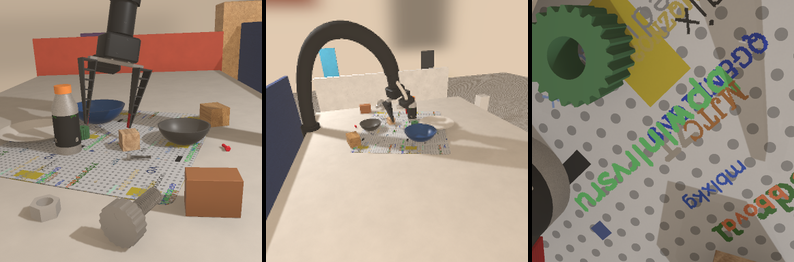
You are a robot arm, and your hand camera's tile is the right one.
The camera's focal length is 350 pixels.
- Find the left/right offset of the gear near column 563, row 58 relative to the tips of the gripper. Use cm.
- 4.0 centimetres left.
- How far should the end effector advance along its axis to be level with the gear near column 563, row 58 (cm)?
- 2.8 centimetres.
